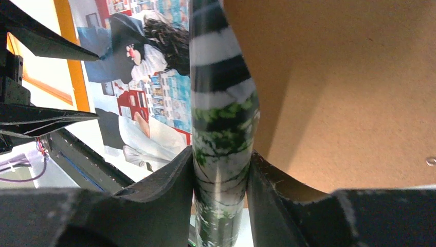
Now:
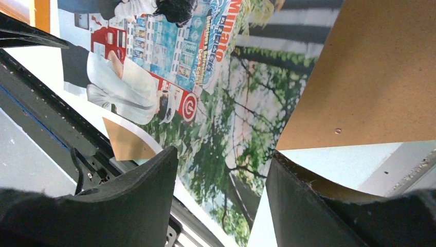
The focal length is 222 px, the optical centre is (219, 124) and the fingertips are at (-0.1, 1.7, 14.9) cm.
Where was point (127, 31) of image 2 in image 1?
[145, 91]
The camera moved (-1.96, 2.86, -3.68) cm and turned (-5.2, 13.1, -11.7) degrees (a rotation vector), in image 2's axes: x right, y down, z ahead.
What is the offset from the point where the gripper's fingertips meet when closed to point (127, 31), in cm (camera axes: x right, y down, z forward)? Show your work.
In image 1: (145, 91)
Lens distortion: small
Without the rotation = (145, 91) rotated by (5.2, -13.1, 11.7) degrees = (93, 43)
Shift in x = 93 − 127 = -34 px
Pixels from centre = 93 − 219 = -126 px
Depth = (focal length × move right − pixels from centre × move ahead) ÷ shift = (222 × (-1.96) − (-126) × (-3.68)) ÷ (-34) = (-435.12 − 463.68) ÷ (-34) = -898.8 ÷ (-34) = 26.4 cm
Right of the camera ≈ -11.1 cm
Down from the camera ≈ -11.2 cm
From the fingertips = (right, down, depth) − fingertips = (-11.1, -11.2, 26.4) − (-0.1, 1.7, 14.9) = (-11.0, -12.9, 11.5) cm
Between the fingers? no
